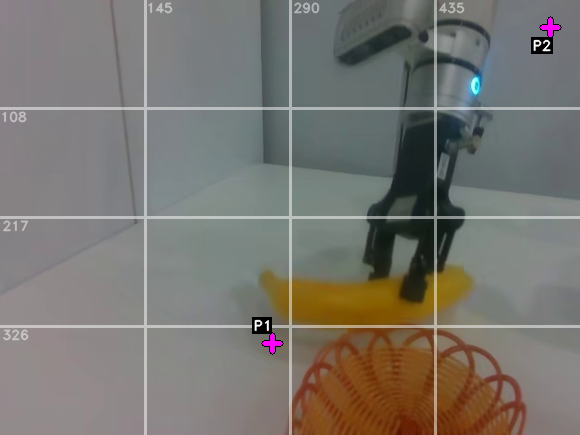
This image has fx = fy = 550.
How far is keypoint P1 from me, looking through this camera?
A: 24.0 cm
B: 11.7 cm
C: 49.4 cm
C
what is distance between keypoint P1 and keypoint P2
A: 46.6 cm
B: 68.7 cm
B
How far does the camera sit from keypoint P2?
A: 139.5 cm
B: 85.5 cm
B
